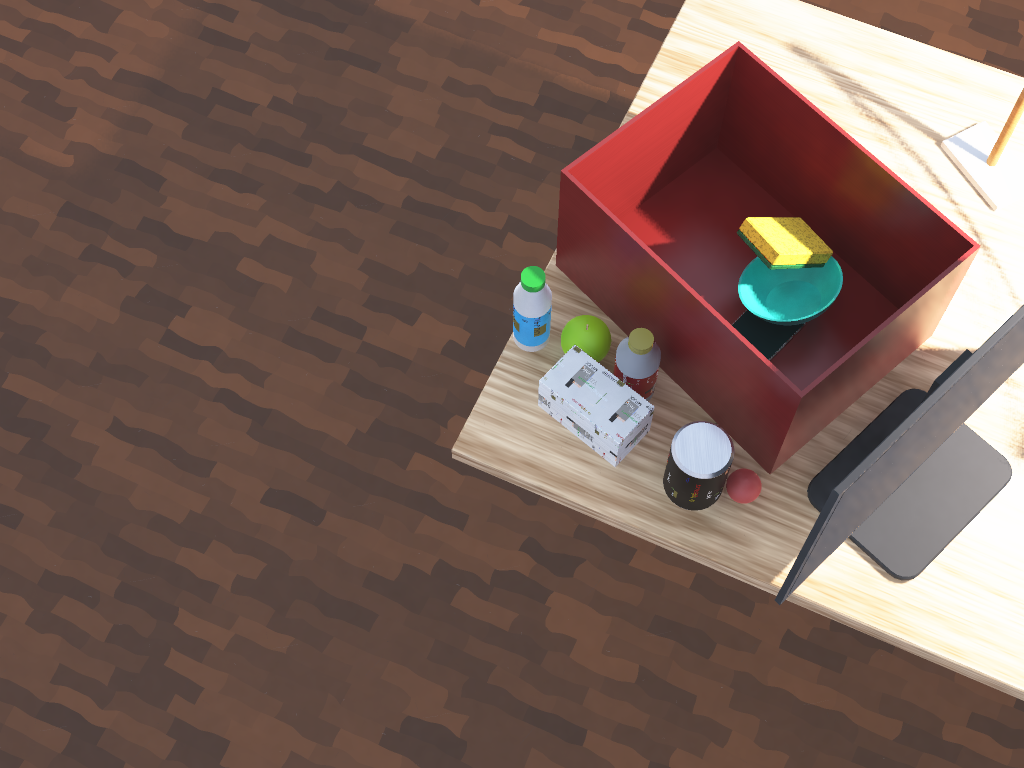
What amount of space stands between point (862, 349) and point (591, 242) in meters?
0.362

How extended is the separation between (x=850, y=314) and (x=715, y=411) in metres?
0.242

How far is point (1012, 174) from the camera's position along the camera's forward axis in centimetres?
199.0

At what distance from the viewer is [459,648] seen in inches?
102.69

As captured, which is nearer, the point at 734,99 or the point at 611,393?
the point at 611,393

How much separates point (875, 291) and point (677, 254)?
0.868ft

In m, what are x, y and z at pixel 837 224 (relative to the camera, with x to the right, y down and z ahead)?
(0.425, -0.208, 1.901)

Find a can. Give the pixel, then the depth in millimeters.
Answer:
(698, 465), 1695 millimeters

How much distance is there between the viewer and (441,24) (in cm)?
323.7

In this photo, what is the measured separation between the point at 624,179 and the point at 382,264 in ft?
3.792

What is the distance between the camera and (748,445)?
1.806 meters

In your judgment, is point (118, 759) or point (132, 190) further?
point (132, 190)

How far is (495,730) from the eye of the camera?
2.543 m

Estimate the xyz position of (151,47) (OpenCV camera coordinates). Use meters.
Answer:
(-0.794, -0.741, 3.208)

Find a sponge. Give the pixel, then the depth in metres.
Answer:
(784, 242), 1.818 metres

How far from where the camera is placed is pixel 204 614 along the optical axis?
8.647 ft

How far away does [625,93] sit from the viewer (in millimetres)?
3154

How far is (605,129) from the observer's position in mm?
3111

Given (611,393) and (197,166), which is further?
(197,166)
